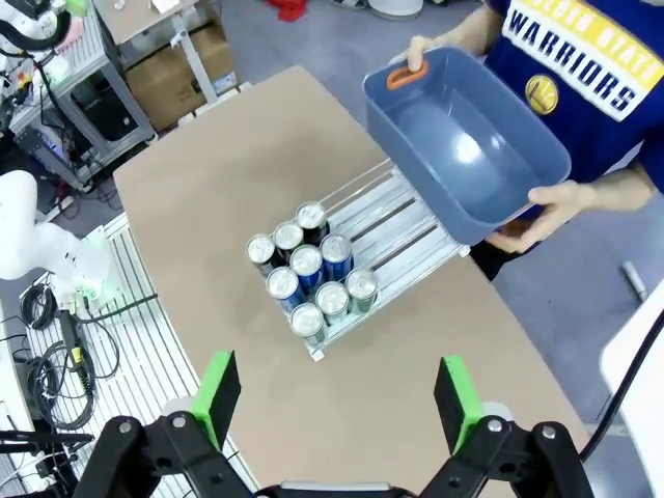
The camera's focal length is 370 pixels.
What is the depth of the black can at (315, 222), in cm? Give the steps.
True span ≈ 4.8 cm
Edge pixels: (302, 228), (327, 217)
Span in pixels = √((327 - 302)² + (228 - 217)²) = 27 px
Distance from the camera = focal length · true span / span in pixels = 370 · 4.8 / 27 = 65.8 cm
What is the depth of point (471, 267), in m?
0.728
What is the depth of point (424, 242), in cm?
75.1
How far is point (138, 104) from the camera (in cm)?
170.8
